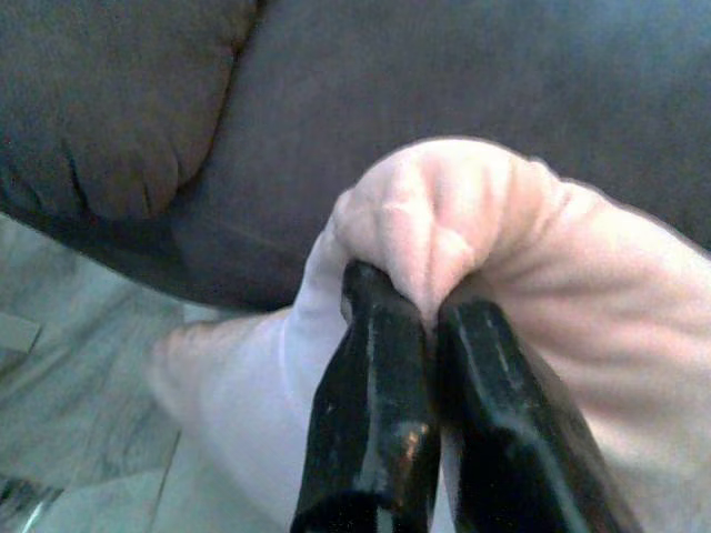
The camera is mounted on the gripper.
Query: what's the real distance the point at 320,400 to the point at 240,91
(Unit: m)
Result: Close to 0.306 m.
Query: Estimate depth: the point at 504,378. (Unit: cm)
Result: Depth: 6.1 cm.
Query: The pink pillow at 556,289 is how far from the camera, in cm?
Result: The depth is 10.2 cm.
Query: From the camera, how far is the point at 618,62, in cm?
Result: That's 30.2 cm.
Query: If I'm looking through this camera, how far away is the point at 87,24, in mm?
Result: Maybe 245 mm.
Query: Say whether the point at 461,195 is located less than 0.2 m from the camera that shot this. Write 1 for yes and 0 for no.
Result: 1
